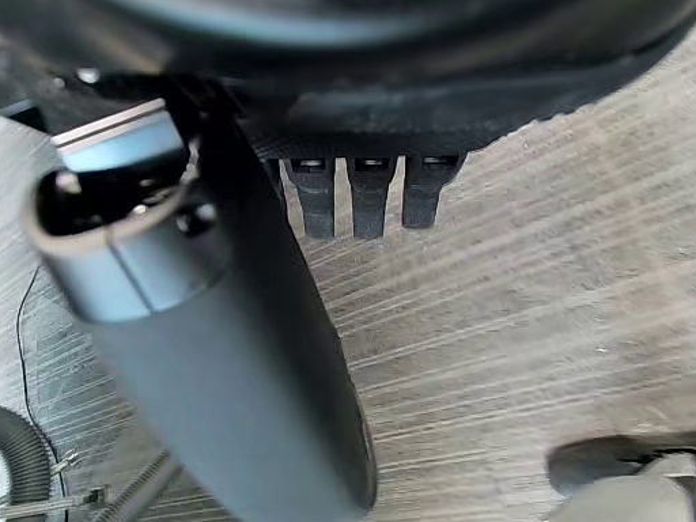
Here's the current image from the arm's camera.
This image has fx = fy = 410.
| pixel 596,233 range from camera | 55.2 cm |
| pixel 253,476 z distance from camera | 6.3 cm |
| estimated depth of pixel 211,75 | 5.2 cm |
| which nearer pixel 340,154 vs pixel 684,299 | pixel 340,154 |
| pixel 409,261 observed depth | 67.4 cm |
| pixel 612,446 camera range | 50.6 cm |
